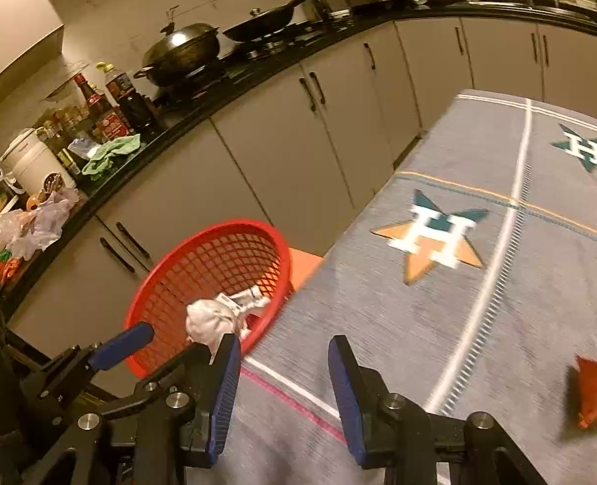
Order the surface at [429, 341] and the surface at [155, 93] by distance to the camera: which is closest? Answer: surface at [429, 341]
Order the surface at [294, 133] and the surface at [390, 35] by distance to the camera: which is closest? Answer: surface at [294, 133]
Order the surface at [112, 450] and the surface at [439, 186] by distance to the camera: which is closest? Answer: surface at [112, 450]
